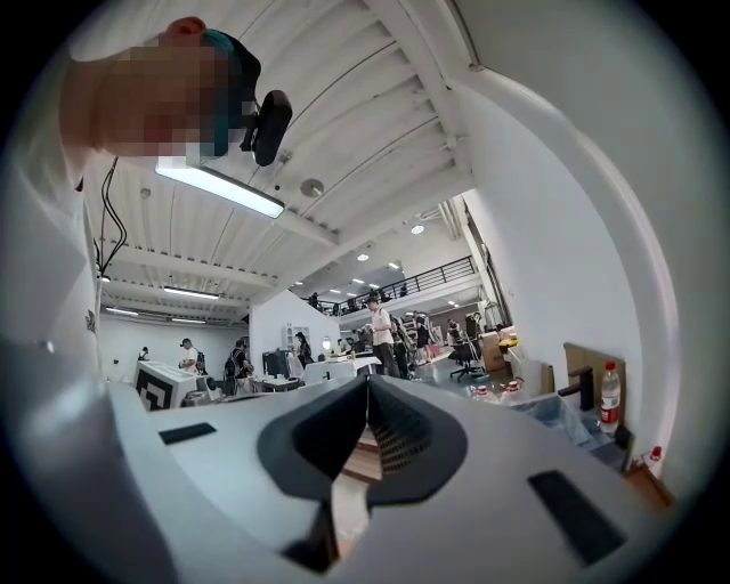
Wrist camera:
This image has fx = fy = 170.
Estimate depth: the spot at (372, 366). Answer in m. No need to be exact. Roughly 2.73 metres.
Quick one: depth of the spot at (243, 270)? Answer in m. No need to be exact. Roughly 3.04 metres.
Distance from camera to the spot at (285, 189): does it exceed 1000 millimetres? Yes.
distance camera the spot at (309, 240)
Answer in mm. Roughly 2650 millimetres.
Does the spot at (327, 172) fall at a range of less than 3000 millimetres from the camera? Yes.
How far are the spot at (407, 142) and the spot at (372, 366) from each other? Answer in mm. Roughly 3049 millimetres.
